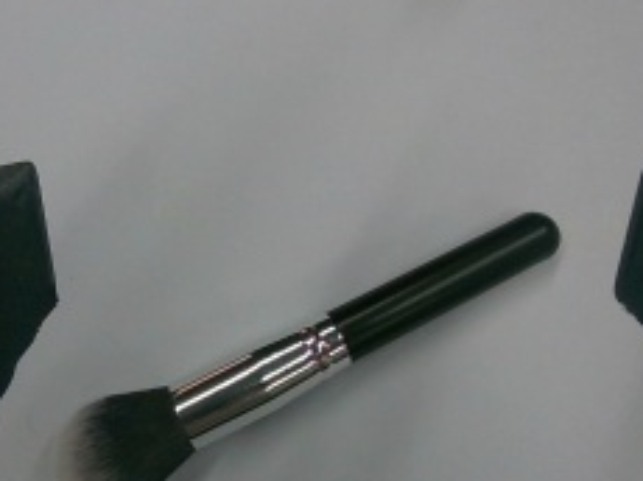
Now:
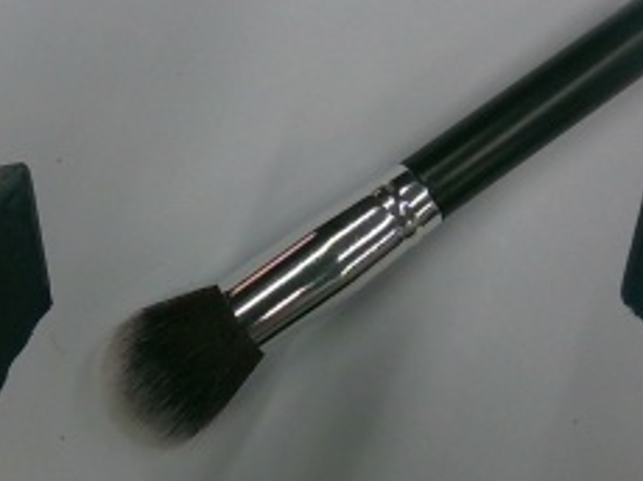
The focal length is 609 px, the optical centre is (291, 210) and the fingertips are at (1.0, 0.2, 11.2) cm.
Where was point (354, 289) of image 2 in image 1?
[275, 404]
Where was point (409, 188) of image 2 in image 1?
[328, 332]
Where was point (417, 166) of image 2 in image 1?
[337, 316]
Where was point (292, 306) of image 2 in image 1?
[223, 410]
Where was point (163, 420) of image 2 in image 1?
out of view
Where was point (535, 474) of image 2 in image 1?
out of view
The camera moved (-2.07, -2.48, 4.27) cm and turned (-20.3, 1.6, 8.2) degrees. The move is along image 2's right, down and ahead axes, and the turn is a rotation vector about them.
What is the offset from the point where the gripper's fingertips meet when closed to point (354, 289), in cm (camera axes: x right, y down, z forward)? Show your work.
Match in image 1: (275, 404)
Lens distortion: small
Without the rotation = (275, 404) rotated by (20.3, -1.6, -8.2) degrees = (270, 184)
Shift in y = 184 - 289 = -105 px
Pixels from centre = 184 - 210 = -26 px
Depth = (focal length * move down - pixels from centre * move ahead) / shift = (609 * (-2.48) - (-26) * 4.27) / (-105) = (-1510.32 - (-111.02)) / (-105) = -1399.3 / (-105) = 13.3 cm
Right of the camera = (x - centre x) * depth / focal length = (354 - 291) * 13.3 / 609 = 1.4 cm
Down from the camera = (y - centre y) * depth / focal length = (289 - 210) * 13.3 / 609 = 1.7 cm
From the fingertips = (right, down, depth) - fingertips = (1.4, 1.7, 13.3) - (1.0, 0.2, 11.2) = (0.4, 1.5, 2.1) cm
Between the fingers? no
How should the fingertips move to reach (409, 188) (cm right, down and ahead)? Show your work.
Match in image 1: (328, 332)
Lens distortion: small
Without the rotation = (328, 332) rotated by (20.3, -1.6, -8.2) degrees = (312, 109)
Shift in x = 312 - 409 = -97 px
Pixels from centre = 312 - 291 = 21 px
Depth = (focal length * move right - pixels from centre * move ahead) / shift = (609 * (-2.07) - 21 * 4.27) / (-97) = (-1260.63 - 89.67) / (-97) = -1350.3 / (-97) = 13.9 cm
Right of the camera = (x - centre x) * depth / focal length = (409 - 291) * 13.9 / 609 = 2.7 cm
Down from the camera = (y - centre y) * depth / focal length = (188 - 210) * 13.9 / 609 = -0.5 cm
From the fingertips = (right, down, depth) - fingertips = (2.7, -0.5, 13.9) - (1.0, 0.2, 11.2) = (1.7, -0.7, 2.7) cm
Between the fingers? no
